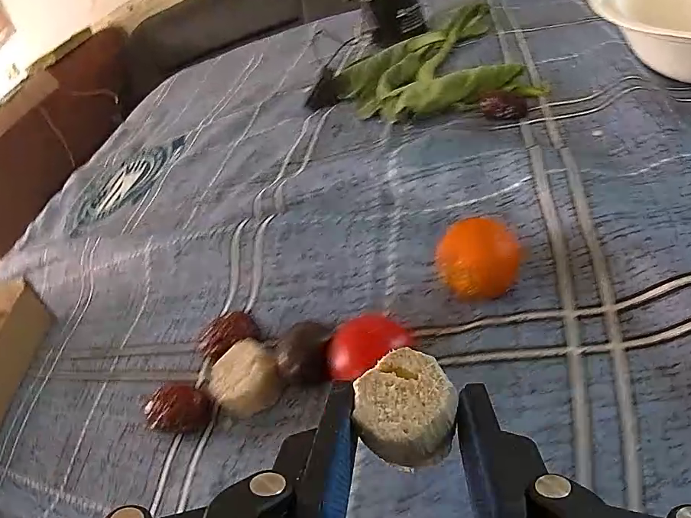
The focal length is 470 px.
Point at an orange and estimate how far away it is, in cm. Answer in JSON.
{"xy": [479, 251], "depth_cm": 16.3}
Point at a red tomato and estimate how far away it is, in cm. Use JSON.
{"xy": [361, 341], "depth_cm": 15.2}
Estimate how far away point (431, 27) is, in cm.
40.9
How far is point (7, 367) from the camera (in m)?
0.223
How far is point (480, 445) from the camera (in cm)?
9.4
